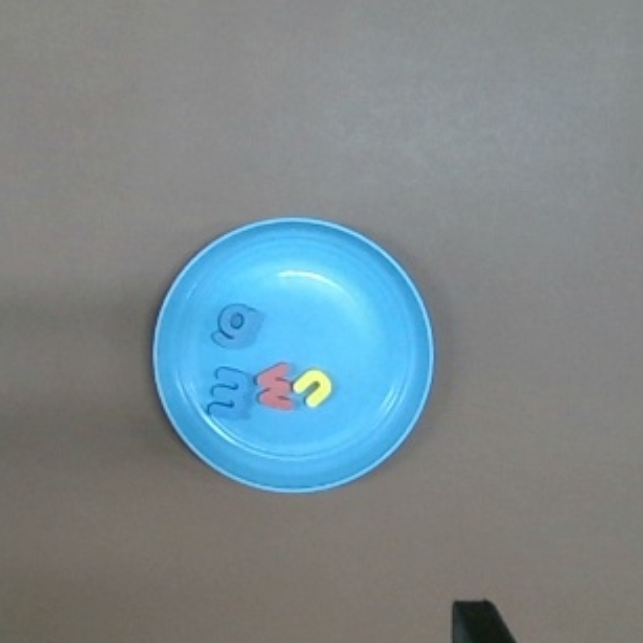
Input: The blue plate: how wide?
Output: 19.7 cm
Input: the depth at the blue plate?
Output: 58.5 cm
